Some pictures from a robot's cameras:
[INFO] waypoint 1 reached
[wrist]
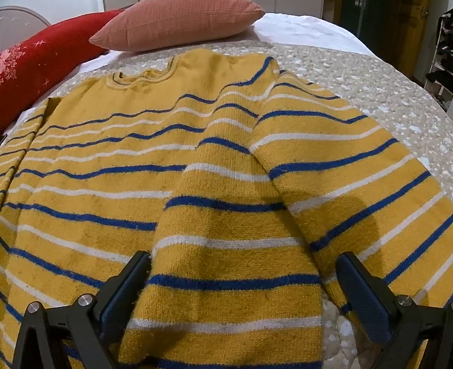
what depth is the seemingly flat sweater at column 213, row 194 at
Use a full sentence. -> The distance from the camera to the seemingly flat sweater at column 213, row 194 is 11.7 cm.
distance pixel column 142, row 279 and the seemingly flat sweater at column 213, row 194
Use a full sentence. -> Taking depth into account, pixel column 142, row 279 and the seemingly flat sweater at column 213, row 194 are 5.8 cm apart.
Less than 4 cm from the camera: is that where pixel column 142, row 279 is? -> nope
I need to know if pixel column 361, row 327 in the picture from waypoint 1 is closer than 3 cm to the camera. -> nope
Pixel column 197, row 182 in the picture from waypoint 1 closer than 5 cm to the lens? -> nope
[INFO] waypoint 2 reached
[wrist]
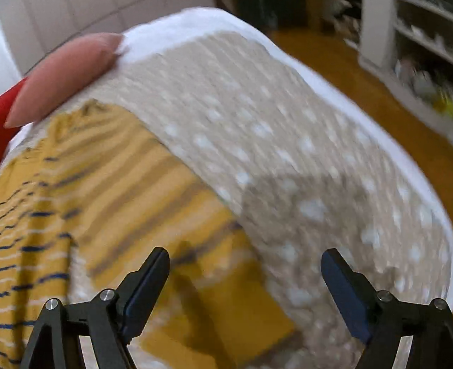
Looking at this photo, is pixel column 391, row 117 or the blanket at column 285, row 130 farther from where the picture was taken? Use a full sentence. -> Checking pixel column 391, row 117 against the blanket at column 285, row 130, the farther from the camera turns out to be pixel column 391, row 117.
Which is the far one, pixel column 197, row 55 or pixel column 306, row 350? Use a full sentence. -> Out of pixel column 197, row 55 and pixel column 306, row 350, the one further from the camera is pixel column 197, row 55.
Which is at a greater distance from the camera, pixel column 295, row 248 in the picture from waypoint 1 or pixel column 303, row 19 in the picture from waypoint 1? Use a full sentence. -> For pixel column 295, row 248 in the picture from waypoint 1 versus pixel column 303, row 19 in the picture from waypoint 1, the deeper object is pixel column 303, row 19 in the picture from waypoint 1.
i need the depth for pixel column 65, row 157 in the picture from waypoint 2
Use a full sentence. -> The distance from the camera to pixel column 65, row 157 in the picture from waypoint 2 is 22.1 cm.
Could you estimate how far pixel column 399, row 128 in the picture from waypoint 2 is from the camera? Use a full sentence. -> The depth of pixel column 399, row 128 in the picture from waypoint 2 is 84.6 cm.
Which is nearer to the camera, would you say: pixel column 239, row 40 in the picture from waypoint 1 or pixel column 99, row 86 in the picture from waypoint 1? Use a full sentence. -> Depth-wise, of pixel column 239, row 40 in the picture from waypoint 1 and pixel column 99, row 86 in the picture from waypoint 1, the nearer is pixel column 99, row 86 in the picture from waypoint 1.
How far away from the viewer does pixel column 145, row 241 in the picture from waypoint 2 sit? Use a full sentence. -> Along the camera's viewing axis, pixel column 145, row 241 in the picture from waypoint 2 is 15.6 cm out.
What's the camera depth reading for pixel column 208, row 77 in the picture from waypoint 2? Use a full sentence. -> Pixel column 208, row 77 in the picture from waypoint 2 has a depth from the camera of 29.2 cm.
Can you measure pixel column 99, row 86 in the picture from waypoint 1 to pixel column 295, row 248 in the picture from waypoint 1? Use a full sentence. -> A straight line from pixel column 99, row 86 in the picture from waypoint 1 to pixel column 295, row 248 in the picture from waypoint 1 would be 36.2 cm long.
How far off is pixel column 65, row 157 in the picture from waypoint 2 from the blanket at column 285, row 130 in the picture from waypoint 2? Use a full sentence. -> Taking depth into account, the blanket at column 285, row 130 in the picture from waypoint 2 and pixel column 65, row 157 in the picture from waypoint 2 are 26.3 cm apart.
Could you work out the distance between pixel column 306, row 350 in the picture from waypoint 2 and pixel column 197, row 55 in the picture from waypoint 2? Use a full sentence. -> Pixel column 306, row 350 in the picture from waypoint 2 and pixel column 197, row 55 in the picture from waypoint 2 are 45.5 cm apart.
